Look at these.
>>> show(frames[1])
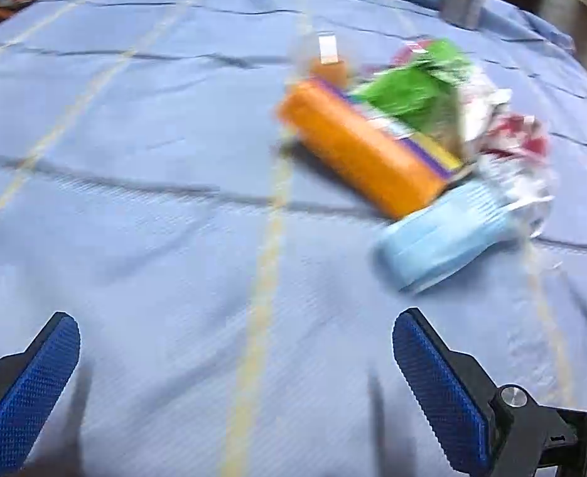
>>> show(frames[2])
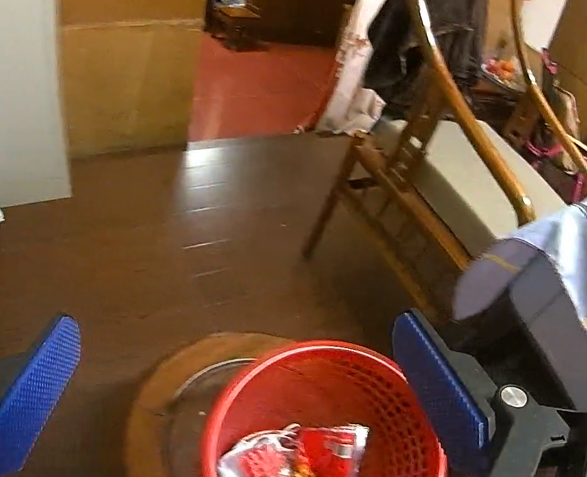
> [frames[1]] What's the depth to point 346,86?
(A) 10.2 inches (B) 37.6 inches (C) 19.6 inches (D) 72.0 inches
A
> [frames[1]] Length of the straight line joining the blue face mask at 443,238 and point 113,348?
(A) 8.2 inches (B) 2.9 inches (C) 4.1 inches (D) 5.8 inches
D
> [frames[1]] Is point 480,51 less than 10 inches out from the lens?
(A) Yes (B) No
B
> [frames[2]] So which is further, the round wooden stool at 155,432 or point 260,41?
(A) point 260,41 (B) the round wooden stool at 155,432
A
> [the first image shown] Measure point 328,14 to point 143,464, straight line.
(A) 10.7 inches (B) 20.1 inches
B
